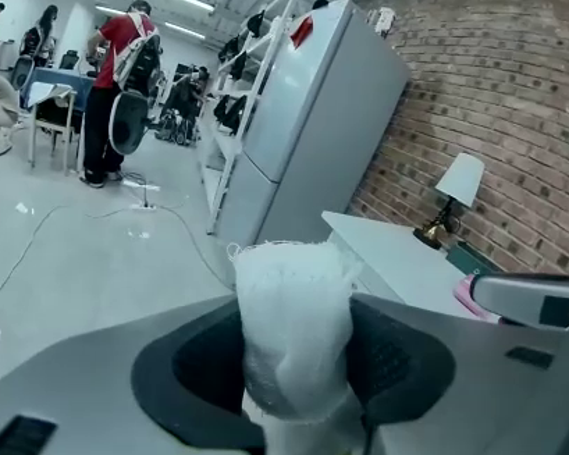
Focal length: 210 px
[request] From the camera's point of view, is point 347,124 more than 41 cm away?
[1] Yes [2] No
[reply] [1] Yes
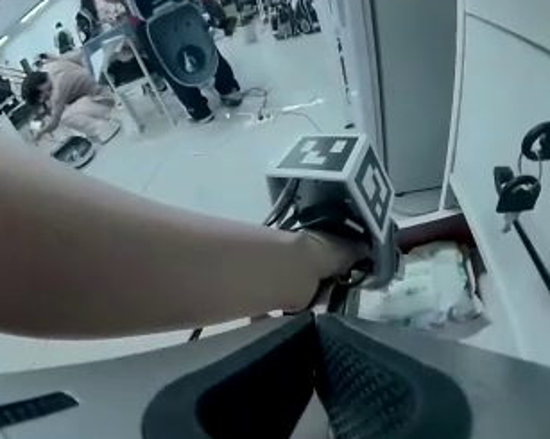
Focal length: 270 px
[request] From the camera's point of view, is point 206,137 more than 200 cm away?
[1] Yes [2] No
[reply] [2] No
